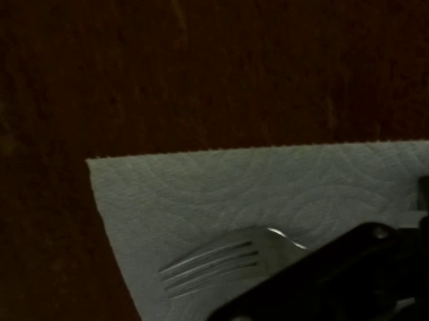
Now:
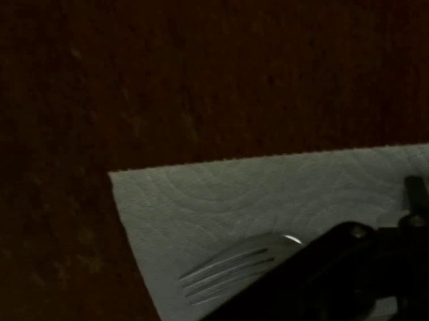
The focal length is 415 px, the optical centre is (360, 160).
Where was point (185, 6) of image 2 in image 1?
out of view
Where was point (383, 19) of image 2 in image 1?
out of view
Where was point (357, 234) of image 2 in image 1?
on the gripper
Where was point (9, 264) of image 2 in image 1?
out of view
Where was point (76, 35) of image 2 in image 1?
out of view
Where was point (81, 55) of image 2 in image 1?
out of view
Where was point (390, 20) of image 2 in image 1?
out of view
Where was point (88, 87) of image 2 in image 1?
out of view
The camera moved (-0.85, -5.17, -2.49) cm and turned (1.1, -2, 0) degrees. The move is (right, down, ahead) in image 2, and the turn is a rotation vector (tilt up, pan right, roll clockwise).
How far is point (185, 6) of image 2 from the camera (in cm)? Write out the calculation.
Same point in image 1: out of view, so can't triangulate
Depth by eye ~ 14.2 cm
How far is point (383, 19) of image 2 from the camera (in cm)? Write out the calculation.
Same point in image 1: out of view, so can't triangulate
Depth by eye ~ 14.1 cm
